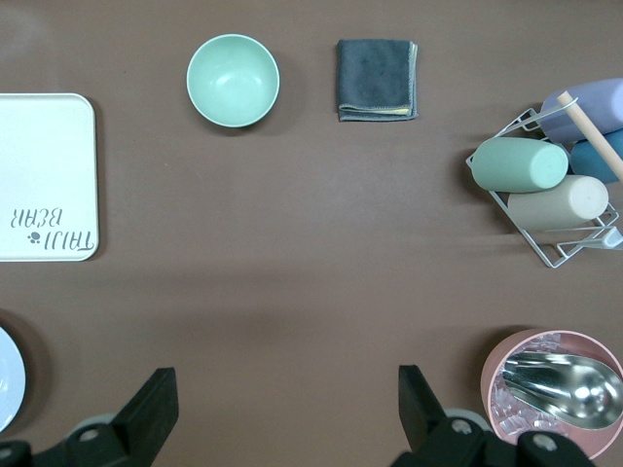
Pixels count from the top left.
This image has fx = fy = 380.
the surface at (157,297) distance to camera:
60.9 cm
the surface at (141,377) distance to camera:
61.4 cm
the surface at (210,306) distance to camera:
61.0 cm
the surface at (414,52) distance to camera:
58.5 cm
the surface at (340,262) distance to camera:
60.7 cm
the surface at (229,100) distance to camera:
58.9 cm
